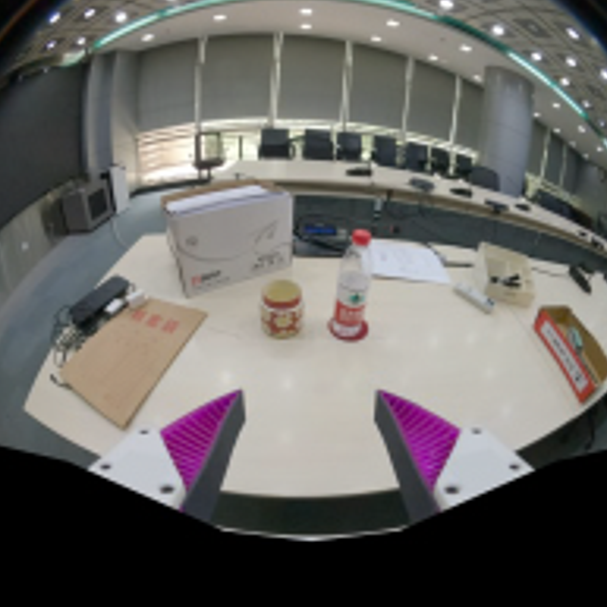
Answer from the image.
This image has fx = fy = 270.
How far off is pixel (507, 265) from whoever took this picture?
713 millimeters, roughly.
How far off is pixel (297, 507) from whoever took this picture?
914 millimeters, roughly.
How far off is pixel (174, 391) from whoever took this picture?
445 millimeters, roughly.
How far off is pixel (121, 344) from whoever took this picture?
510 millimeters, roughly.
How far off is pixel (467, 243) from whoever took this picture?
2985 millimeters, roughly.
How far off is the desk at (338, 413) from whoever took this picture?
436 millimeters, roughly.
